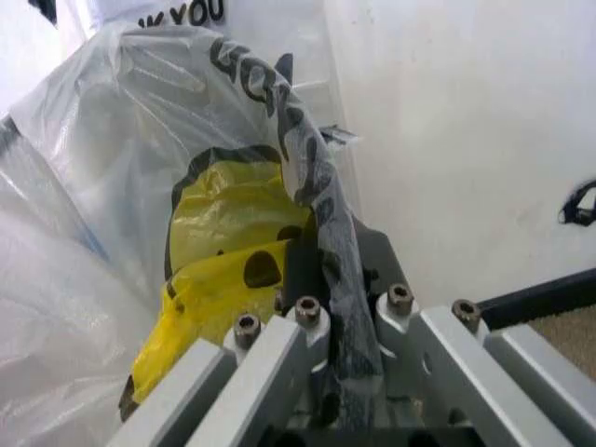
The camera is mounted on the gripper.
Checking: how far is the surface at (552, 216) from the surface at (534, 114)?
12.5 cm

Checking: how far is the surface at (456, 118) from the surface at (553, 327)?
31.1 cm

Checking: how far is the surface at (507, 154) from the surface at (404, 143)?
12.5 cm

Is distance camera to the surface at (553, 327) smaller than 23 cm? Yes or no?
no

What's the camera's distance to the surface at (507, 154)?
35.3 cm

